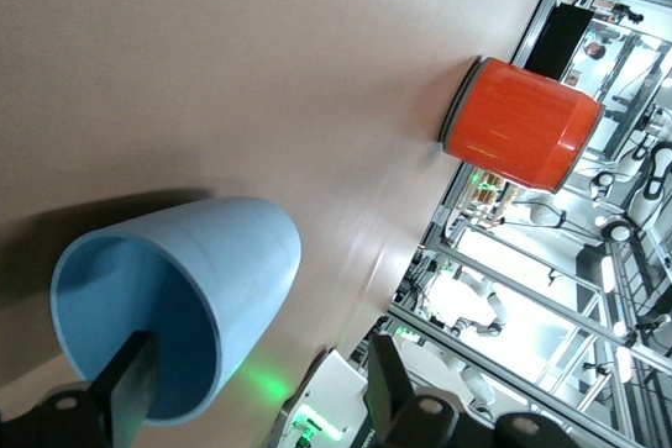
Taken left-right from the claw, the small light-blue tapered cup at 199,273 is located 2 centimetres left.
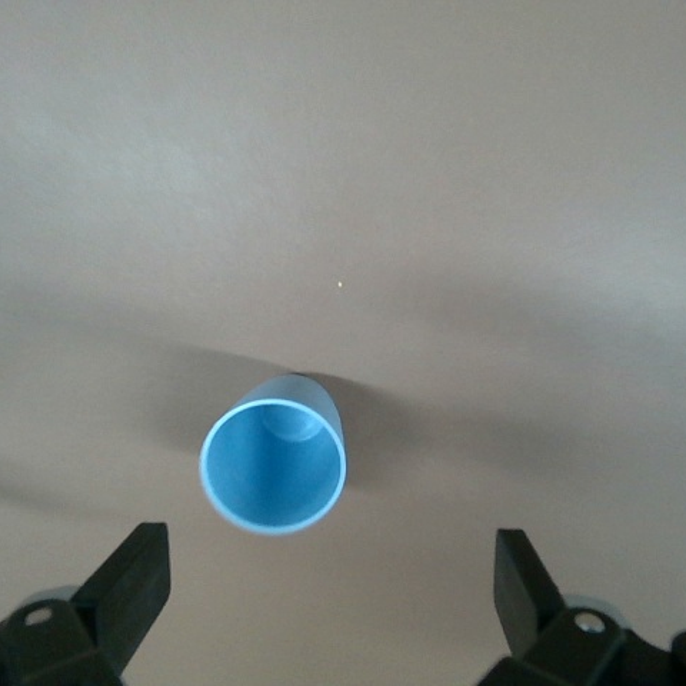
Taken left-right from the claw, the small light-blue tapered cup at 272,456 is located 6 centimetres left.
